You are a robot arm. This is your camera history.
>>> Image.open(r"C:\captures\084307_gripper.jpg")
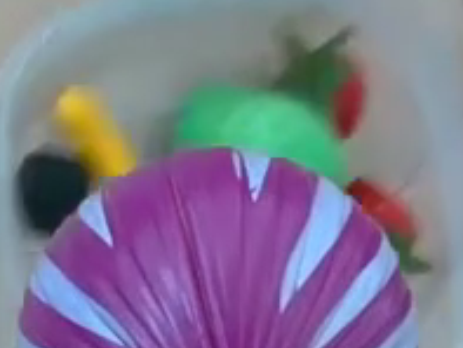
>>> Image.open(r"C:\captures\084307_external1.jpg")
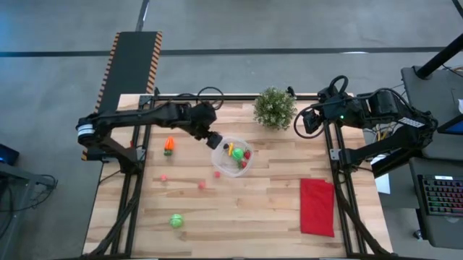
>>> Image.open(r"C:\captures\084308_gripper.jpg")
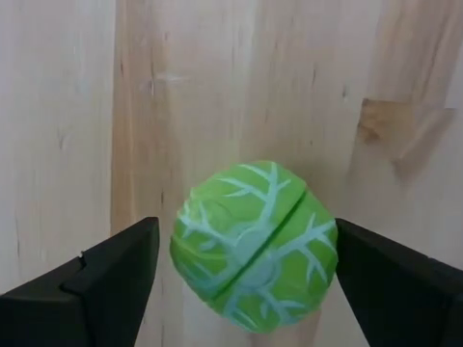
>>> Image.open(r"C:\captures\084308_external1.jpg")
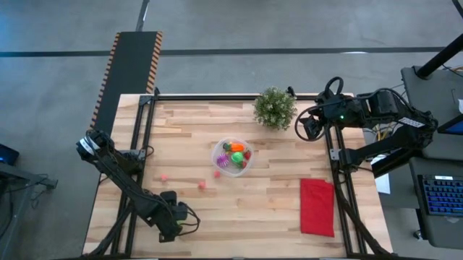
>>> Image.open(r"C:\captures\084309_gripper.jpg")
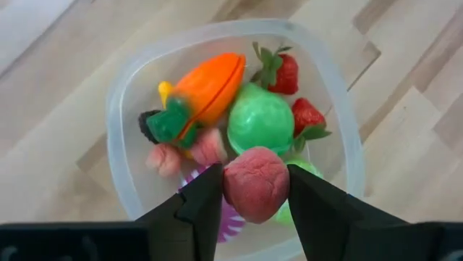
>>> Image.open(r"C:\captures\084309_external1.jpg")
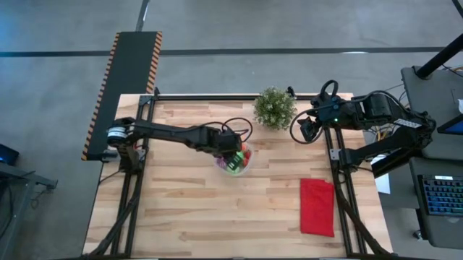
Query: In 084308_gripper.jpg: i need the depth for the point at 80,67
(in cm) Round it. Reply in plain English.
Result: Roughly 11 cm from the viewpoint.
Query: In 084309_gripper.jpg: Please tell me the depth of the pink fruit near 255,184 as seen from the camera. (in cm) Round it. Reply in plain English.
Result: The camera is 10 cm from the pink fruit near 255,184.
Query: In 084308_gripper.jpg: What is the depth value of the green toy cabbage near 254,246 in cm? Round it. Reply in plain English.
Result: Roughly 9 cm from the viewpoint.
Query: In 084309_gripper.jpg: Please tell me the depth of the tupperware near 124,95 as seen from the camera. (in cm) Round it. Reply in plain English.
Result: I'd say 21 cm.
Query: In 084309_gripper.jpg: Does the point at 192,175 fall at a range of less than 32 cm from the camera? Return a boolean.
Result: True
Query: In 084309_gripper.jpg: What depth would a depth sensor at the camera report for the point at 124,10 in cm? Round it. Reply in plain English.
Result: 21 cm from the camera.
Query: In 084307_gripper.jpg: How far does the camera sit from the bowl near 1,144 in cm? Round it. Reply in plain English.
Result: I'd estimate 25 cm.
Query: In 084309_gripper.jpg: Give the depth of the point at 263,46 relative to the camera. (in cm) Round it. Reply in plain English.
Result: Roughly 23 cm from the viewpoint.
